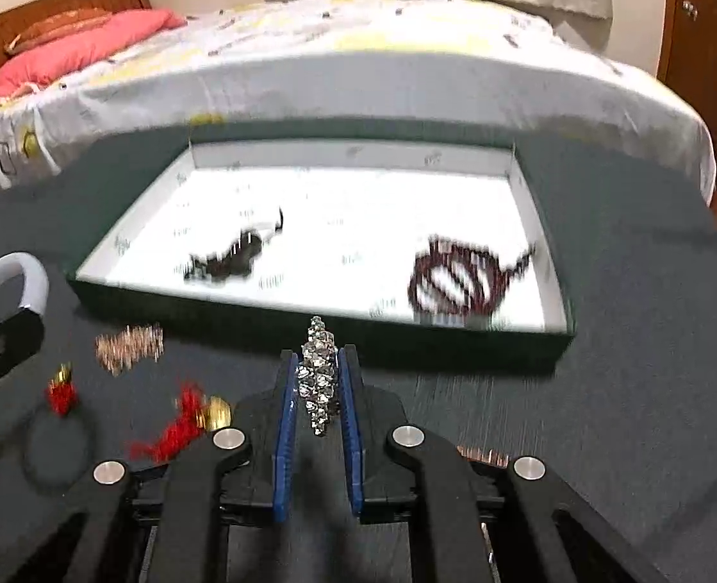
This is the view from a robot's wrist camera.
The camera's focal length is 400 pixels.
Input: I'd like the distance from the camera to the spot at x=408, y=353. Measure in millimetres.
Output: 211 millimeters
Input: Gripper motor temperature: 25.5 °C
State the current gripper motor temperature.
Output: 25.5 °C
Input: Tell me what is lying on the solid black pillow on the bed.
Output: The pillow on the bed is pinkish-red, not black, and nothing can be seen lying on it.
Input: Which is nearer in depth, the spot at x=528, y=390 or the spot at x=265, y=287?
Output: The spot at x=528, y=390
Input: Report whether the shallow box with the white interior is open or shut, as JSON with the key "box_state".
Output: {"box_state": "open"}
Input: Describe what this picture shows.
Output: A robot gripper holds a sparkly, rhinestone-like ornament above a dark surface scattered with small items, with an open-topped box holding two dark objects and a bed behind it.
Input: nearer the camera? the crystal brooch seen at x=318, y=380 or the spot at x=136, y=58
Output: The crystal brooch seen at x=318, y=380
